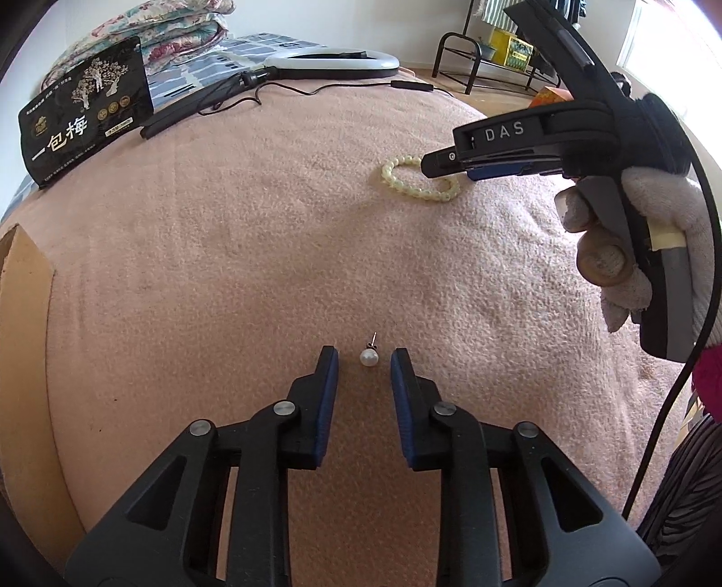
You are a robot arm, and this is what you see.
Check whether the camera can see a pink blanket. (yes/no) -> Yes.
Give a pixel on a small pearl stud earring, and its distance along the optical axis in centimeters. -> (369, 358), 12.4cm
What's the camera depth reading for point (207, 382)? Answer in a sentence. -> Along the camera's viewing axis, point (207, 382) is 11.3cm out.
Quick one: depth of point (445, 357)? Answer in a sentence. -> From the look of it, point (445, 357) is 13.5cm from the camera.
